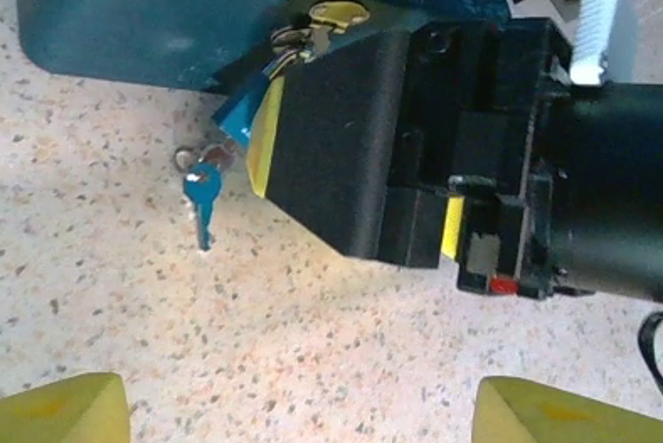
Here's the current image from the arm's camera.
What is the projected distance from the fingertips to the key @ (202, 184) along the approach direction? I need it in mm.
Around 134 millimetres to go.
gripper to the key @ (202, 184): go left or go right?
Confirmed: left.
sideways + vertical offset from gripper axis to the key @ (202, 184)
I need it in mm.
Shift 35 millimetres left and 37 millimetres down.
